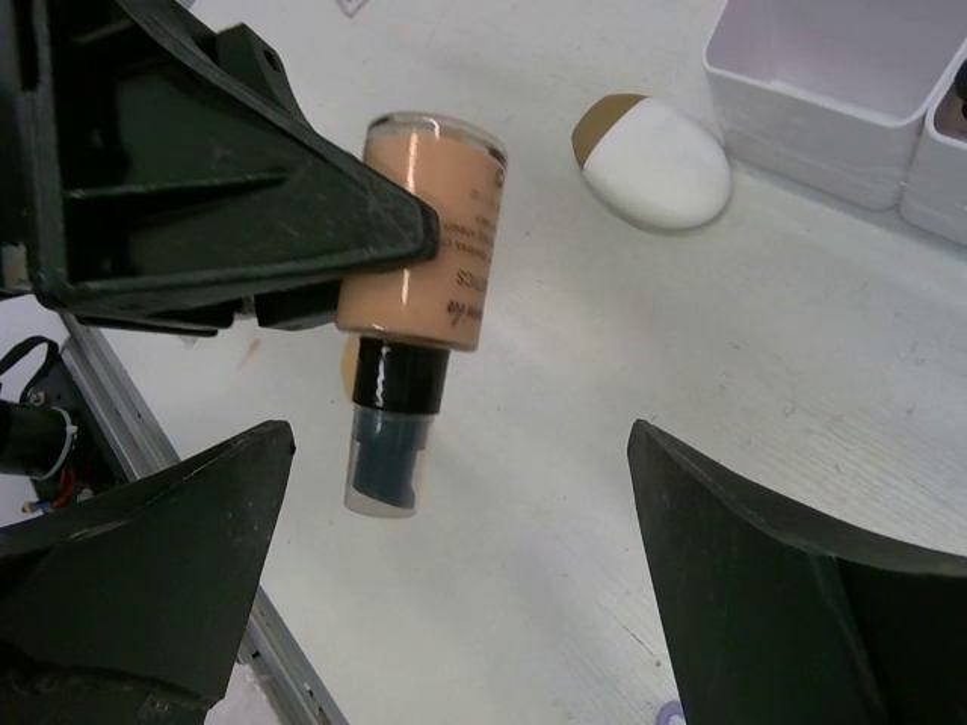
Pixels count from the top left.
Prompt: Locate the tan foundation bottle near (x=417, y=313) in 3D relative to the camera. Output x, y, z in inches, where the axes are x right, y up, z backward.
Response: (-0.6, 0.5, -5.3)

